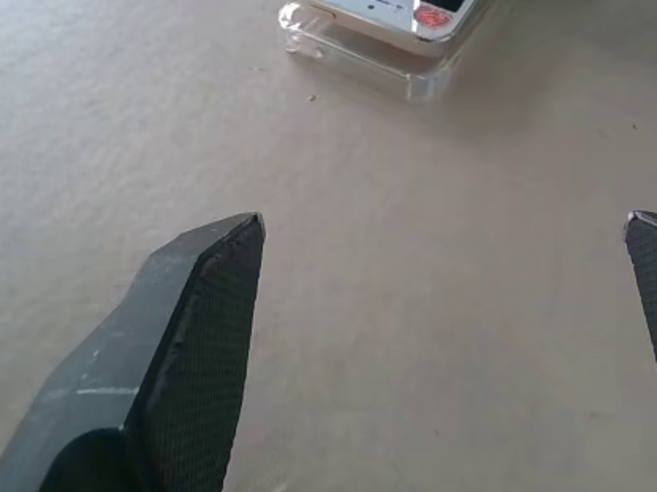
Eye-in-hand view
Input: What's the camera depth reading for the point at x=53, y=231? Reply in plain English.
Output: The depth is 16.5 centimeters.
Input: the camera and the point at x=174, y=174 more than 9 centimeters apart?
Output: Yes
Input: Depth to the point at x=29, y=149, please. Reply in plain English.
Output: About 18.0 centimeters from the camera.
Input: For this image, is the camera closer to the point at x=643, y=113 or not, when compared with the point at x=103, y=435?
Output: No
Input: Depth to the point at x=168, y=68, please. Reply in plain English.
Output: Depth: 19.9 centimeters.
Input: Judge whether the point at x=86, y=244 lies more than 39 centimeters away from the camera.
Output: No
